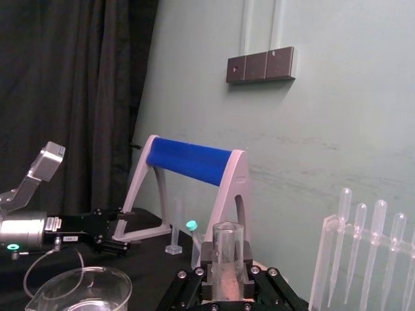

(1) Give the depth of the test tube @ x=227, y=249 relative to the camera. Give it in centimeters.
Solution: 14.3
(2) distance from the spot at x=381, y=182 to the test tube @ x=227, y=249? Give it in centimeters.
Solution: 62.0
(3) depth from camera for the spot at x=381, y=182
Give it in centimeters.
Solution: 61.2
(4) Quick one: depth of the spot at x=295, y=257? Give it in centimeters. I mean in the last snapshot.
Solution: 77.4
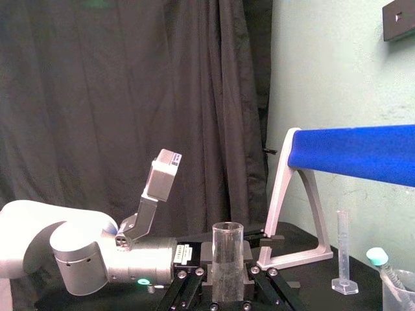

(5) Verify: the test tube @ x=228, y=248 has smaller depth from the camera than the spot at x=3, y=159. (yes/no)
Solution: Yes
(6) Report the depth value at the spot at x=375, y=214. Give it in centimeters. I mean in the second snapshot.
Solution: 77.4
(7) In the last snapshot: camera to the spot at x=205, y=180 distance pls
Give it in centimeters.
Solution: 103.1
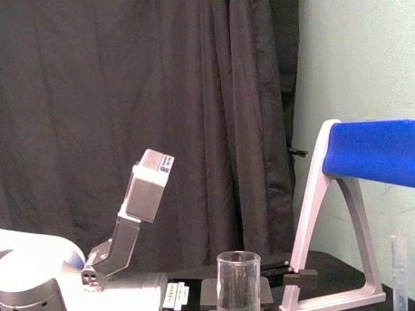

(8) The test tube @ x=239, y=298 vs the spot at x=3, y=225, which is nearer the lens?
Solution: test tube @ x=239, y=298
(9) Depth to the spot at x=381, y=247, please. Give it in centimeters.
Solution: 94.2
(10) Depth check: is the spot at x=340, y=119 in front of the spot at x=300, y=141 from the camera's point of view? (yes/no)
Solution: Yes
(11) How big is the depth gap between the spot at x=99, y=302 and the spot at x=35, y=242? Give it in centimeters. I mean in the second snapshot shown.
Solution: 12.3
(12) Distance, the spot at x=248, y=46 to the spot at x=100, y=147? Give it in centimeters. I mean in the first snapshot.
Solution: 65.1
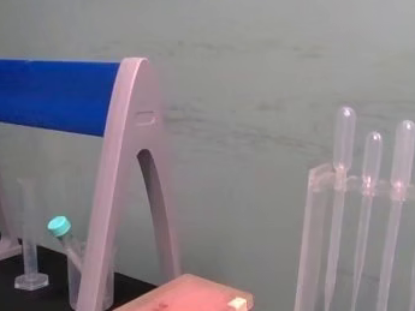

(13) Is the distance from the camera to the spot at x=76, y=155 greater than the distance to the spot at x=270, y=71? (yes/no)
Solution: Yes
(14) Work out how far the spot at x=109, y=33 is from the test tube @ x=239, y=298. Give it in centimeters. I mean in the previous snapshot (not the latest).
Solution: 113.2
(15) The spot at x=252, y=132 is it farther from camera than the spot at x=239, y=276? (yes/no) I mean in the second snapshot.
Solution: Yes
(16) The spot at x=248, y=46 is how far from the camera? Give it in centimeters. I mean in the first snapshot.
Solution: 90.1
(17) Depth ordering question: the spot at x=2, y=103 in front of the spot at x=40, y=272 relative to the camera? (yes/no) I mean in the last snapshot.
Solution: Yes
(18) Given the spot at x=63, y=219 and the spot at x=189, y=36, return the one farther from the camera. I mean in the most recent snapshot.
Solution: spot at x=189, y=36
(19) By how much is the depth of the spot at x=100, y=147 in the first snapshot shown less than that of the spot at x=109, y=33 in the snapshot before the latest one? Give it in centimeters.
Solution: 18.9
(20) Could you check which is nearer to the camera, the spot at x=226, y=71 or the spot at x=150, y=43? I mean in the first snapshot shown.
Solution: spot at x=226, y=71
